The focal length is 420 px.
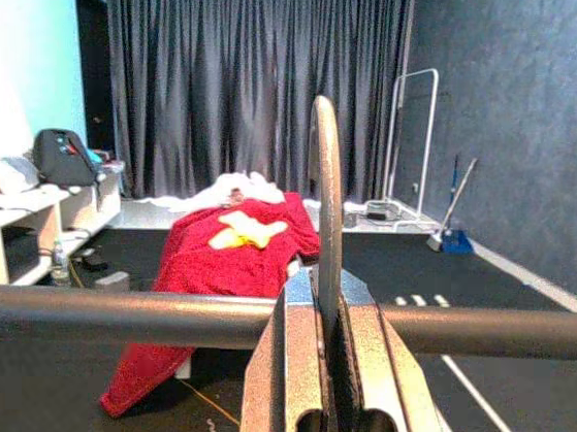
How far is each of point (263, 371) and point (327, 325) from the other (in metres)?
0.016

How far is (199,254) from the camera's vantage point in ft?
4.187

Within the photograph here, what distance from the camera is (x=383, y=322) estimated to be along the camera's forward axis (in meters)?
0.079

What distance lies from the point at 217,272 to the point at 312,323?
116.2 cm

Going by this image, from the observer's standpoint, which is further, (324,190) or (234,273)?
(234,273)

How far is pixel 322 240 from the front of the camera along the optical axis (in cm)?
9.4

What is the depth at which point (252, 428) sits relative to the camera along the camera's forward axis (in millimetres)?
65

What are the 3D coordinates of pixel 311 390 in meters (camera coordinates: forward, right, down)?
(0.065, 0.003, 0.027)

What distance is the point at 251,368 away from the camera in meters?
0.074

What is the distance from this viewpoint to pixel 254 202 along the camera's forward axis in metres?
1.609

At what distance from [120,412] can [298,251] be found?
710 millimetres

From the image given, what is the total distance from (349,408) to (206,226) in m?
1.431

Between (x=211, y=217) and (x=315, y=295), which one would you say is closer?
(x=315, y=295)

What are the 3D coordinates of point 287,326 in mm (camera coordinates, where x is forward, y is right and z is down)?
(77, 0, 20)

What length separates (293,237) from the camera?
1.342 meters

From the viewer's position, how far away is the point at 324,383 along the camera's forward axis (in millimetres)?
67
